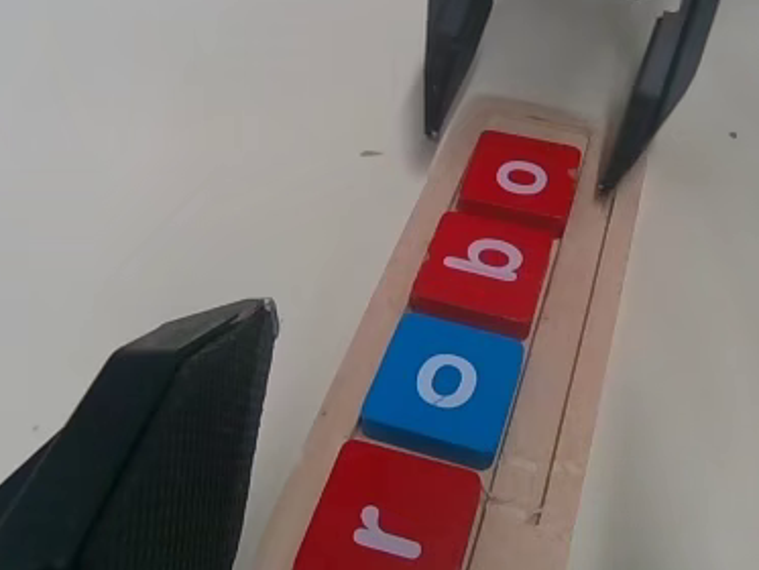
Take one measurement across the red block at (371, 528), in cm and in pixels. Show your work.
Real size: about 3.1 cm
Endpoints: (314, 513), (465, 554)
Apparent size = sqrt((465 - 314)^2 + (554 - 513)^2) = 156 px
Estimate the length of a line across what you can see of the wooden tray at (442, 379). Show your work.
Real size: about 6.0 cm
Endpoints: (348, 350), (593, 426)
Apparent size = sqrt((593 - 348)^2 + (426 - 350)^2) = 257 px
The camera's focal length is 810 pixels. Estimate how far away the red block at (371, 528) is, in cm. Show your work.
Distance from the camera = focal length * real size / apparent size = 810 * 3.1 / 156 = 16.1 cm
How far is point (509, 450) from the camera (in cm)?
17.6
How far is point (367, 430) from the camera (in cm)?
17.5
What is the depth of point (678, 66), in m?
0.223
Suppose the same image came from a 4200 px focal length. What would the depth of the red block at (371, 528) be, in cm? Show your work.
Distance from the camera = focal length * real size / apparent size = 4200 * 3.1 / 156 = 83.5 cm
